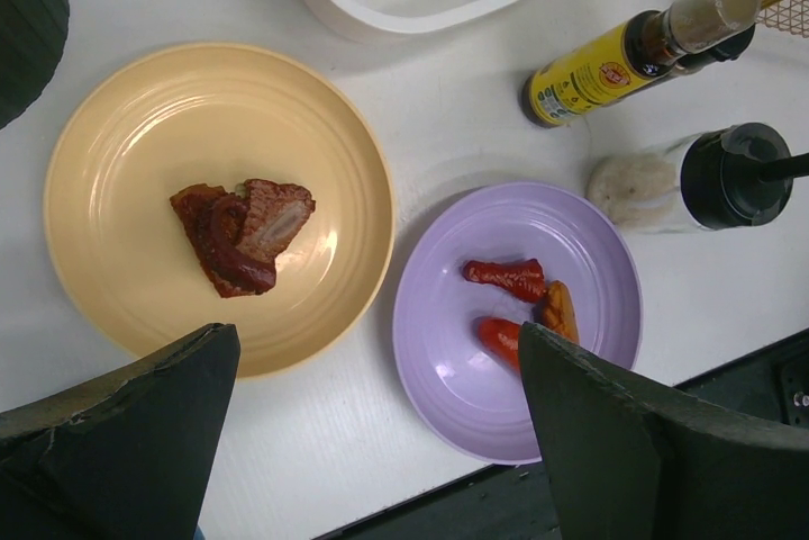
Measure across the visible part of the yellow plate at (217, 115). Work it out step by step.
Actual span ≈ 19.8 cm
Opposite edges: (48, 173), (392, 239)
Span in pixels = sqrt((392 - 48)^2 + (239 - 173)^2) = 350 px
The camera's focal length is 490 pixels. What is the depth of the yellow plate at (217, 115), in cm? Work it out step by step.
Depth = focal length * actual span / span in pixels = 490 * 19.8 / 350 = 27.7 cm
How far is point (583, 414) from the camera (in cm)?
10.1
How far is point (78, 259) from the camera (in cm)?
27.4
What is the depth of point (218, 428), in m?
0.134
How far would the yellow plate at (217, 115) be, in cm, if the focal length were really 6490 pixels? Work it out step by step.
Depth = focal length * actual span / span in pixels = 6490 * 19.8 / 350 = 367.1 cm
